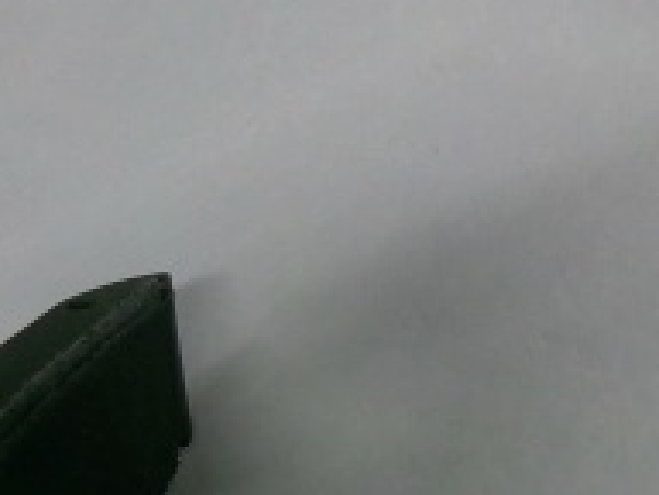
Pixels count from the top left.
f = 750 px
depth of point (221, 269): 117 mm.
more distant: point (101, 49) or point (403, 204): Point (101, 49).
point (609, 49) depth (from camera): 133 mm.
depth to point (60, 462): 71 mm.
point (60, 462) → point (101, 49) length: 96 mm.
Euclidean distance point (465, 262) to point (221, 269): 38 mm.
point (5, 407) distance from lens: 67 mm.
range to point (465, 262): 120 mm.
